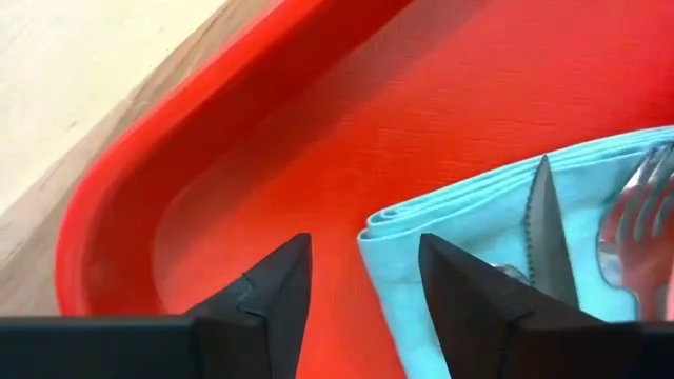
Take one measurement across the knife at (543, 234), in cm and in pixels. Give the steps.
Actual size ≈ 1.4 cm
Edge pixels: (527, 238), (563, 231)
Apparent size = √((563 − 527)² + (238 − 231)²) = 37 px
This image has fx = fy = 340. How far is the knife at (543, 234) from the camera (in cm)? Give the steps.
Distance = focal length × actual size / apparent size = 340 × 1.4 / 37 = 12.9 cm
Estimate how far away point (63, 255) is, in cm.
10.9
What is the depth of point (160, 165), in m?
0.116
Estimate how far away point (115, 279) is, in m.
0.125
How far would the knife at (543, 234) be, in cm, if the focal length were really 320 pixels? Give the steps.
Distance = focal length × actual size / apparent size = 320 × 1.4 / 37 = 12.1 cm
